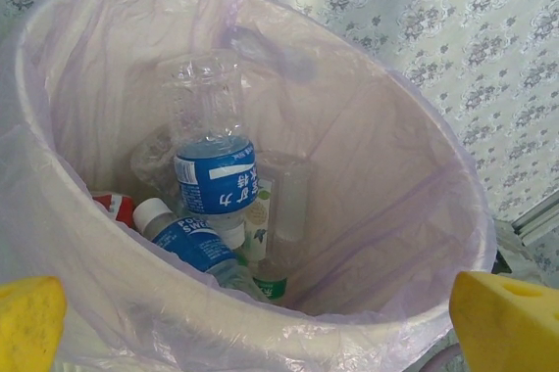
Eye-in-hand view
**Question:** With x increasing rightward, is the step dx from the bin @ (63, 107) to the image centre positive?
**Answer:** yes

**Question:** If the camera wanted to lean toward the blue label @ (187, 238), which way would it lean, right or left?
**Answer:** left

